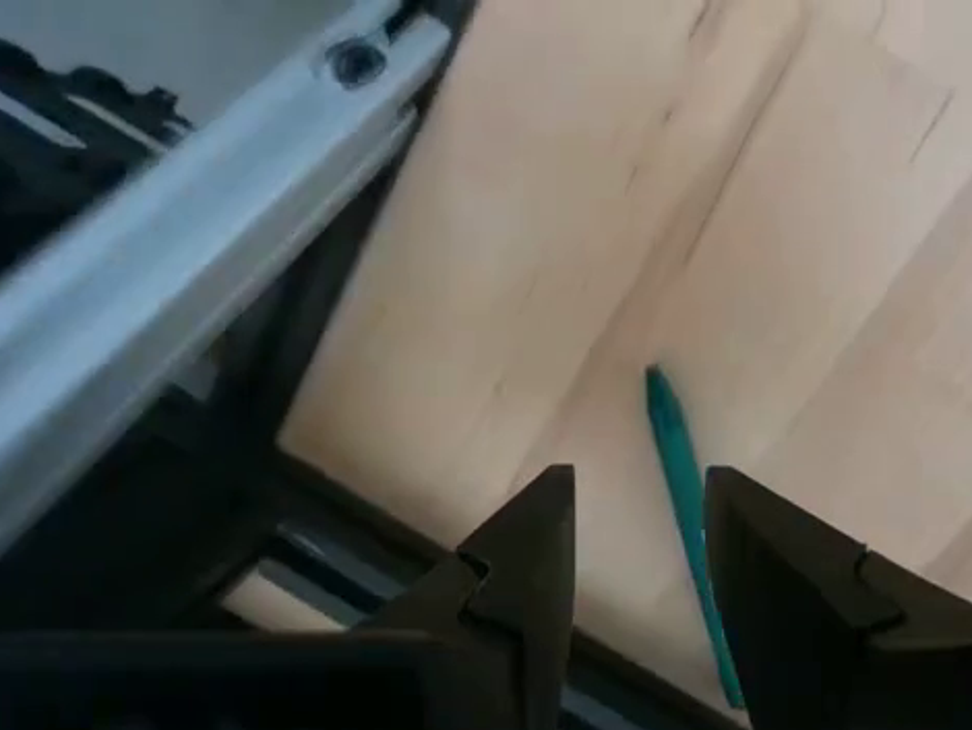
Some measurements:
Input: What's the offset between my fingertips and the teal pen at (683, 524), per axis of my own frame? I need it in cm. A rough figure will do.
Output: Right by 1 cm, down by 3 cm, forward by 4 cm.
